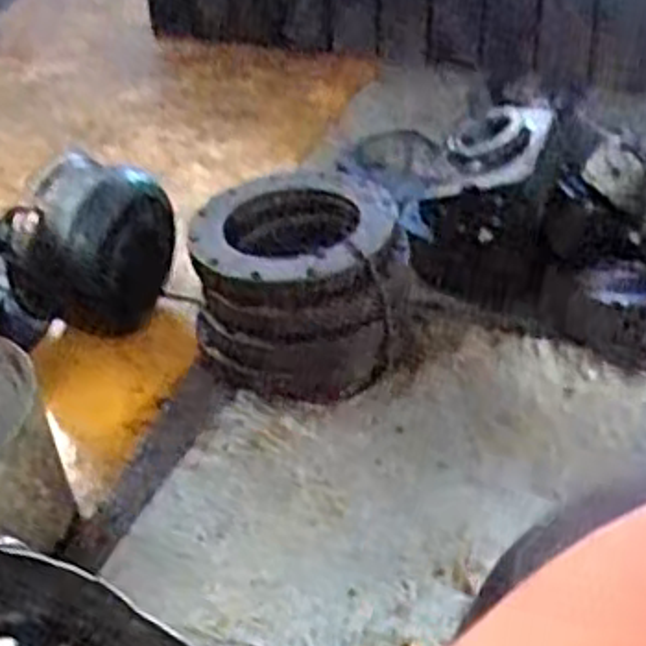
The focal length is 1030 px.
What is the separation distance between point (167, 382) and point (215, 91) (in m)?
0.873

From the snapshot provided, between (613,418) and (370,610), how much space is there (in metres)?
0.384

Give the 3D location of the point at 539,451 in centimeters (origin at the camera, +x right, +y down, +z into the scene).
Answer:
(24.4, 14.5, 116.1)

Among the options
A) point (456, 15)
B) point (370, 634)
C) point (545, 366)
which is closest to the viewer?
point (370, 634)

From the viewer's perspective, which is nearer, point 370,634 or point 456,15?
point 370,634

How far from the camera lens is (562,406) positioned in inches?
47.82

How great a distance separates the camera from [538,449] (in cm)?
116.1

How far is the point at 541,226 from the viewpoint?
4.481 feet

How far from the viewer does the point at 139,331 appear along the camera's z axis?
134.6 cm

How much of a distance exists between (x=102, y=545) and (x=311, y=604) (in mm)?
227

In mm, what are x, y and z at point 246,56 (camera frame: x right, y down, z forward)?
(-152, -525, 2065)

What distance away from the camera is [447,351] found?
125.2cm

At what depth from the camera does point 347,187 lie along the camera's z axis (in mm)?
1299

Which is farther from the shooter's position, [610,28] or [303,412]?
[610,28]

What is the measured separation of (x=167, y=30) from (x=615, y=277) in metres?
1.252

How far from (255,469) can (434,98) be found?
1102 mm

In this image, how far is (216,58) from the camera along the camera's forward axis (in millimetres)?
2078

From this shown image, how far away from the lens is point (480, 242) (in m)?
1.381

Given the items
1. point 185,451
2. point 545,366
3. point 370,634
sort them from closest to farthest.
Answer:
point 370,634 → point 185,451 → point 545,366

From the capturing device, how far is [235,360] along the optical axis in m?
1.205

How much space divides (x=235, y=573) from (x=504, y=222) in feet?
2.000

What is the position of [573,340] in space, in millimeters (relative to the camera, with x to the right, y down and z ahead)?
(301, 22, 1251)

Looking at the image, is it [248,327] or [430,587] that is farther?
[248,327]
